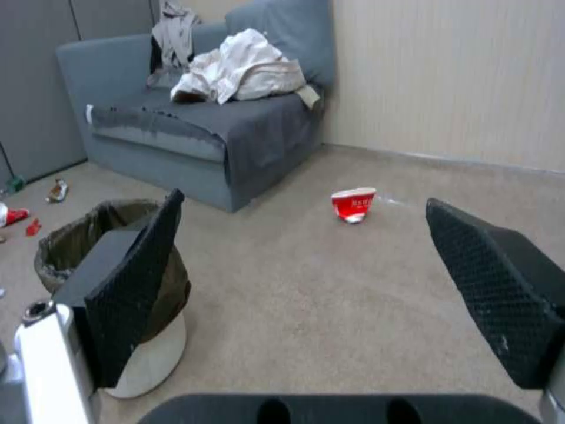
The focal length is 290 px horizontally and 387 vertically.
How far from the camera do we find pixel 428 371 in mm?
578

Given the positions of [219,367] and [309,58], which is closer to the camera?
[219,367]

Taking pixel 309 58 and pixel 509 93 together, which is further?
pixel 309 58

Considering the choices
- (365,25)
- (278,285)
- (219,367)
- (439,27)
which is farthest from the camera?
(365,25)

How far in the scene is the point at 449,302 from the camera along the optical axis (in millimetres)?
707

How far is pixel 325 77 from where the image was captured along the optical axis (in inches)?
58.02

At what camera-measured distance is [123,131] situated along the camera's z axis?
4.763 ft

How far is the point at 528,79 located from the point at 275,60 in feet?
3.337

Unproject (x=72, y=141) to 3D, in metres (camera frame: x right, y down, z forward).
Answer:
(-1.403, -0.365, 1.888)

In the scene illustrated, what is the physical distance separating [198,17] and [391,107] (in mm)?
1313

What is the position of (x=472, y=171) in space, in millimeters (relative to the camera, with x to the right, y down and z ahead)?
(821, -142, 1256)

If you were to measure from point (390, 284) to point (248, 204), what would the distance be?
658mm

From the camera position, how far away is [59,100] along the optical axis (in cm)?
179.7

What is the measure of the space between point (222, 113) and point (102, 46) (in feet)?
3.754

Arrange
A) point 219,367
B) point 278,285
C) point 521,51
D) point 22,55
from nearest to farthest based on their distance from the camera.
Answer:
point 219,367 → point 278,285 → point 521,51 → point 22,55

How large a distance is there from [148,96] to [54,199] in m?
0.634

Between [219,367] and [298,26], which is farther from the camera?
[298,26]

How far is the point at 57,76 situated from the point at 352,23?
1.781 meters

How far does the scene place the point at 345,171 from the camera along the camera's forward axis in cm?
138.9

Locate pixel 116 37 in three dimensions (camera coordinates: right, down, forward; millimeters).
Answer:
(-1075, -847, 1827)

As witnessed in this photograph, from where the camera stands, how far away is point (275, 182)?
136.3cm

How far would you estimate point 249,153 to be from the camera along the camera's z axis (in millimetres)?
1111

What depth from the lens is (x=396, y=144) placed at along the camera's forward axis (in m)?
1.483
